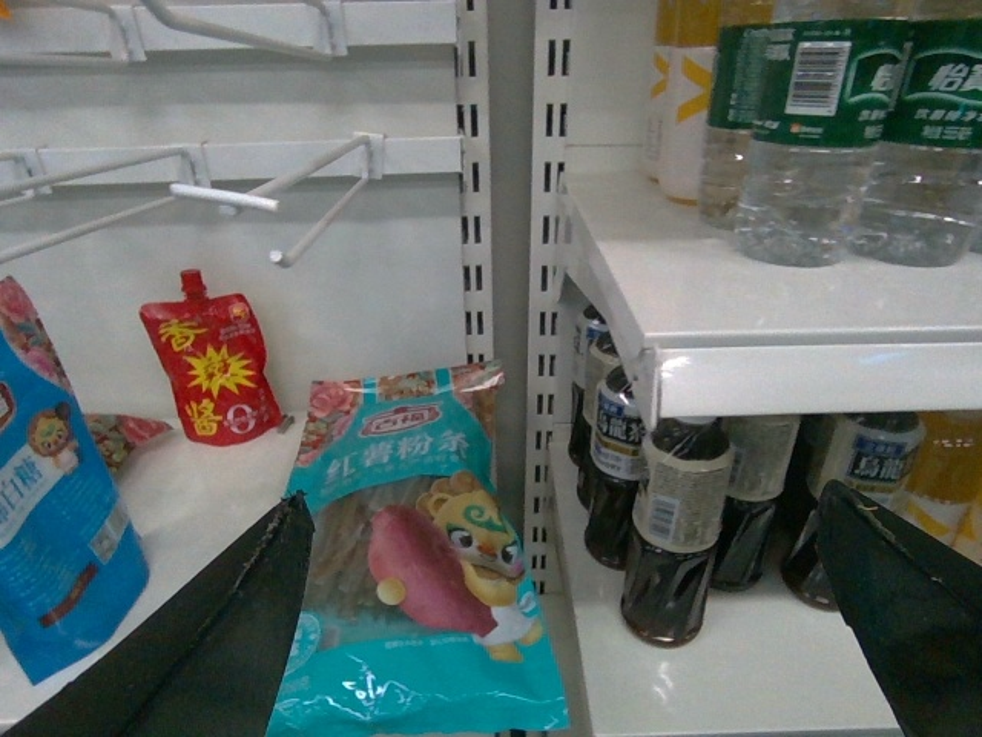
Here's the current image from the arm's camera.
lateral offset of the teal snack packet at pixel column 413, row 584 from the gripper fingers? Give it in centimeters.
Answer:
6.5 cm to the left.
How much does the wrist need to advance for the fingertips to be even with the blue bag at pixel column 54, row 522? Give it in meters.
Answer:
0.215 m.
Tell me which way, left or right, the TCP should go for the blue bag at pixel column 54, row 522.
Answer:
Left.
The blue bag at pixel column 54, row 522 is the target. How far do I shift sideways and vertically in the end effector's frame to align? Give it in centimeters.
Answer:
29.1 cm to the left, then 20.3 cm down.
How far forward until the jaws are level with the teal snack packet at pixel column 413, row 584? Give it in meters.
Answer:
0.200 m.
